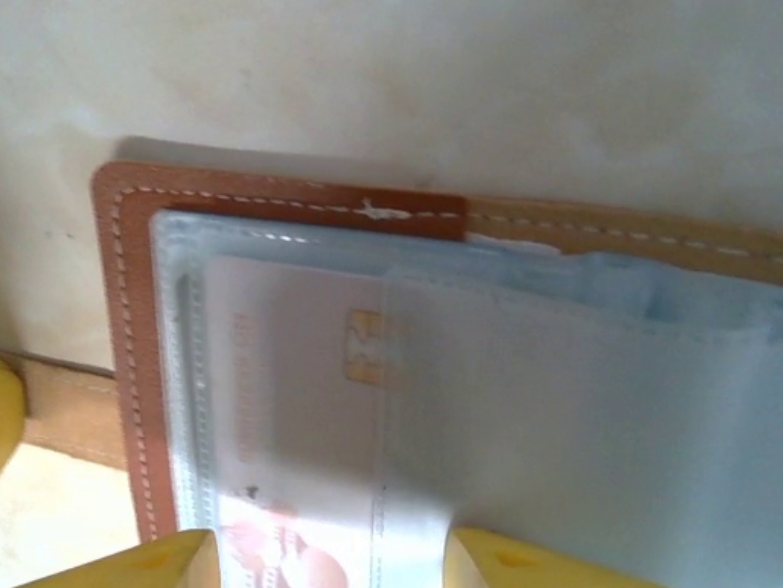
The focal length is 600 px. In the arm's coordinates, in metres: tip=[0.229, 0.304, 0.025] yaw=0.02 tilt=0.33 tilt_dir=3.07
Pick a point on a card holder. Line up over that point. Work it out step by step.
Card holder: at (378, 392)
Spot straight below the gripper: (351, 517)
Gap right in the picture ≈ 0.004 m
Gap up in the picture ≈ 0.025 m
Picture right, in the arm's axes = (cos(yaw), sin(yaw)) = (cos(0.02), sin(0.02)) = (1.000, 0.020)
Picture up, in the arm's axes = (-sin(yaw), cos(yaw)) = (-0.020, 1.000)
Move = gap right × picture right + gap up × picture up = 0.004 × (1.000, 0.020) + 0.025 × (-0.020, 1.000) = (0.004, 0.025) m
Target = tip + move = (0.229, 0.304) + (0.004, 0.025) = (0.233, 0.329) m
Length of the move = √(0.004² + 0.025²) = 0.025 m
Lined up before the move (within 0.02 m)? 0.025 ≥ 0.02, so no
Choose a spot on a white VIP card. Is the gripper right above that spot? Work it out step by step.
White VIP card: at (293, 370)
Spot straight below the gripper: (351, 517)
Gap right in the picture ≈ -0.009 m
Gap up in the picture ≈ 0.026 m
Picture right, in the arm's axes = (cos(yaw), sin(yaw)) = (cos(0.02), sin(0.02)) = (1.000, 0.020)
Picture up, in the arm's axes = (-sin(yaw), cos(yaw)) = (-0.020, 1.000)
Move = gap right × picture right + gap up × picture up = -0.009 × (1.000, 0.020) + 0.026 × (-0.020, 1.000) = (-0.010, 0.026) m
Target = tip + move = (0.229, 0.304) + (-0.010, 0.026) = (0.219, 0.330) m
Length of the move = √((-0.010)² + 0.026²) = 0.028 m
Lined up (within 0.02 m)? 0.028 ≥ 0.02, so no
